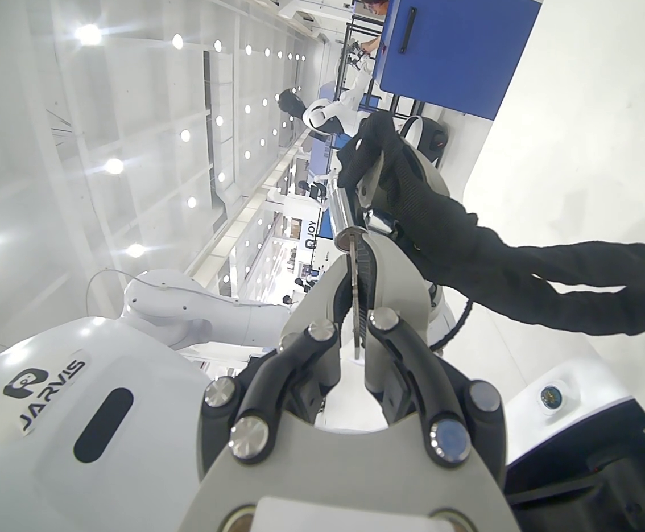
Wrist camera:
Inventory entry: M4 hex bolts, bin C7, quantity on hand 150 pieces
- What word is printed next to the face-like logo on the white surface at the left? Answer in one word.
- Jarvis
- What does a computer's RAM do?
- RAM temporarily holds the data and programs that the computer is currently using.
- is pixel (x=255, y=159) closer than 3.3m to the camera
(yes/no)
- No.
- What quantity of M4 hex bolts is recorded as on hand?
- The entry records 150 pieces on hand.
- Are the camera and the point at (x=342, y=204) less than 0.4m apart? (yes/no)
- Yes.
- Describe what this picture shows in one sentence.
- A robot gripper holds a thin metal object while another dark, jointed gripper or hand reaches in beside it, in a bright white room with a blue cabinet-like object and other white robotic equipment.
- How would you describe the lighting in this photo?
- Bright, with many ceiling lights
